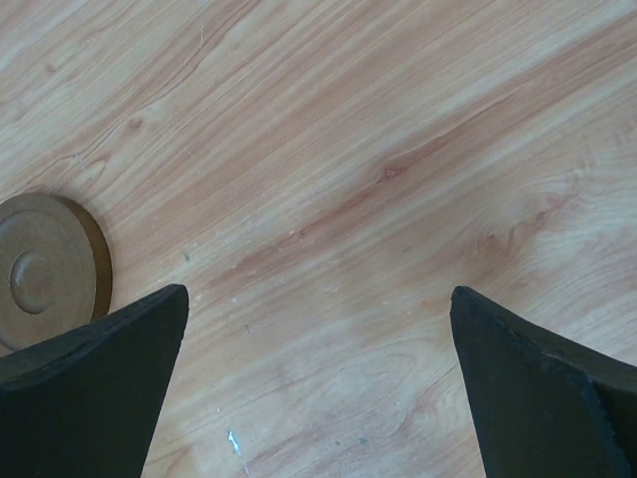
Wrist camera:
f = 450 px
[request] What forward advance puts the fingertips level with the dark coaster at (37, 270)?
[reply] 8.4 centimetres
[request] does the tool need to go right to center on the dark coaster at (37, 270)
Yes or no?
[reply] no
